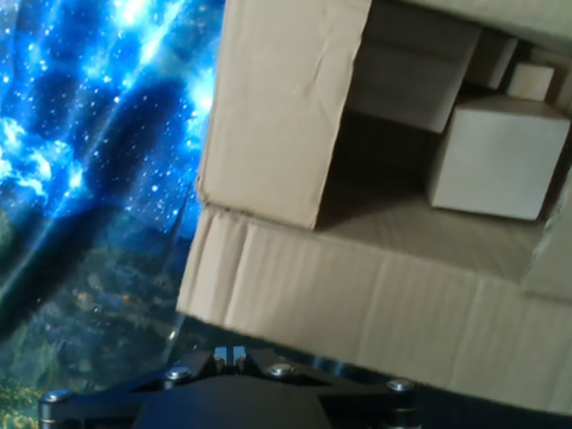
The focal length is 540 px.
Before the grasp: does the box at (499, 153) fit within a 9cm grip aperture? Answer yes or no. yes
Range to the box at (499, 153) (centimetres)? 29.6cm
